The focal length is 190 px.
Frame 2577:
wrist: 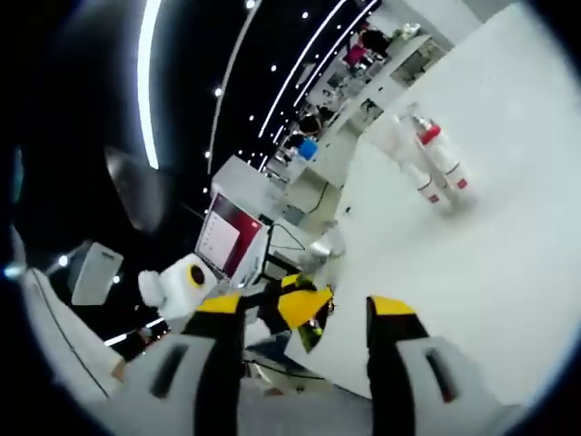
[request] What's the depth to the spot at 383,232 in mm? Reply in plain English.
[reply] The depth is 395mm.
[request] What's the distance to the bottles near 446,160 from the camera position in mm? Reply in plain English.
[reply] I'd say 186mm.
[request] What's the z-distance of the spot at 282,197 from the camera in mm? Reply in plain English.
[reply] I'd estimate 4272mm.
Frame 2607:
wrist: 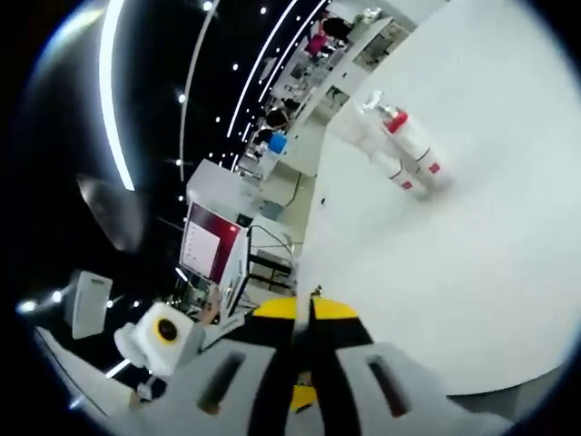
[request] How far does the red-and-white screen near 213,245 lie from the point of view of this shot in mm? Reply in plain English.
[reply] Close to 702mm.
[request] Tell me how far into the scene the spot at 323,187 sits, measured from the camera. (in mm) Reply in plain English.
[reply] The camera is 710mm from the spot at 323,187.
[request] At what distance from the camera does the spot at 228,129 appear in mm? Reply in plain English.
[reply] The camera is 4873mm from the spot at 228,129.
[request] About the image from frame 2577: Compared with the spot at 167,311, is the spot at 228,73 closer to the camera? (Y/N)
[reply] N
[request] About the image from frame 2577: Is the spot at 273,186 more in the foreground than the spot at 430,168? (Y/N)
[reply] N
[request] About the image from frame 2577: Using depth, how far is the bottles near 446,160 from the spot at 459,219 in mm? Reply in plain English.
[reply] 102mm
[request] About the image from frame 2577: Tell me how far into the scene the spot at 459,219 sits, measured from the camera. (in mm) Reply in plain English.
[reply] Roughly 220mm.
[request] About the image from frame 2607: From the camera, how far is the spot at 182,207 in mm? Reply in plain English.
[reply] About 4638mm.
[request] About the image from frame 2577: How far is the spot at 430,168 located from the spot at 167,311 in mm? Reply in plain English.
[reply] Somewhere around 358mm.
